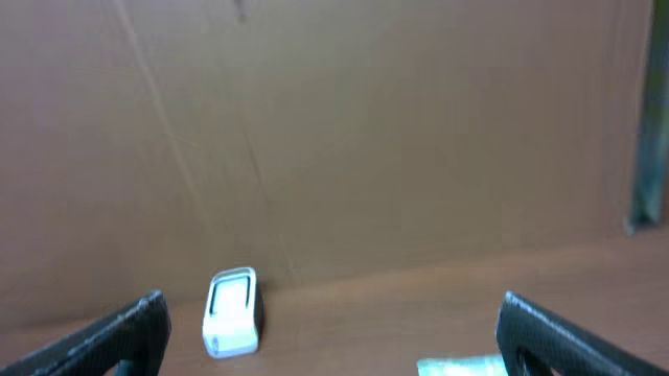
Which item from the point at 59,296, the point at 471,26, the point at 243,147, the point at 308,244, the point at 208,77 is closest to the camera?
the point at 471,26

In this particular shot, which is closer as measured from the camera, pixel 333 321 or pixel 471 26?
pixel 471 26

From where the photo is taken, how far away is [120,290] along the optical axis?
0.766 m

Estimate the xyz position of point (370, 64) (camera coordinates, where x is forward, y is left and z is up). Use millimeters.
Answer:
(558, -65, 201)

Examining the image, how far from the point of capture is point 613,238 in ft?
2.104

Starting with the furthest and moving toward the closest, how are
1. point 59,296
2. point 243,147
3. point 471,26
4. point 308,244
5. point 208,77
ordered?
point 59,296 > point 308,244 > point 243,147 > point 208,77 > point 471,26

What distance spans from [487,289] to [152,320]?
620mm

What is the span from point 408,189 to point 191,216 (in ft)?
1.424

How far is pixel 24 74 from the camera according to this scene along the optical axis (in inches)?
23.64

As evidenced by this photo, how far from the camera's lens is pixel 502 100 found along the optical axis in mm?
568

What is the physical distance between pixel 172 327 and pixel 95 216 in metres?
0.281

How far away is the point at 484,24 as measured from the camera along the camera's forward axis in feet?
1.713

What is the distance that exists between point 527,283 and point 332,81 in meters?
0.485

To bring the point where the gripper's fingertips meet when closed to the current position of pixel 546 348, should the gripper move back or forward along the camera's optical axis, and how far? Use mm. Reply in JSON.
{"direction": "back", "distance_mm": 21}

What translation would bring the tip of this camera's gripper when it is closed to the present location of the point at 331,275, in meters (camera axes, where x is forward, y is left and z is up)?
(0.623, -0.001, -0.153)

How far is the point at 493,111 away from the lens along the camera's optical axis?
0.575 meters

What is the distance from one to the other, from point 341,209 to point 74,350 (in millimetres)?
603

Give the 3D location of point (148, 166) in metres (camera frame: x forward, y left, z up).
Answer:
(0.652, 0.353, 0.038)

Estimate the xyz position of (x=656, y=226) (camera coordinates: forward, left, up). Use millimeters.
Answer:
(638, -618, -76)

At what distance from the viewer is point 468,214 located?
0.649m

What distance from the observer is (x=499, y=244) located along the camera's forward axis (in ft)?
2.193

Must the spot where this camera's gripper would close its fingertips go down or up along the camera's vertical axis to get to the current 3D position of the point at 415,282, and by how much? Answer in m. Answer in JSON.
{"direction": "down", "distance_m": 0.152}

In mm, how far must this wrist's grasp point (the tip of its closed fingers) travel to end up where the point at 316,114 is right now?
527

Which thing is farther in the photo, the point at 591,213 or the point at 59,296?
the point at 59,296

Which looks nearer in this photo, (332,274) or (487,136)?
(487,136)

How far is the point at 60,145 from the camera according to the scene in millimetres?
648

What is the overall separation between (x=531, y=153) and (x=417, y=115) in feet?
0.712
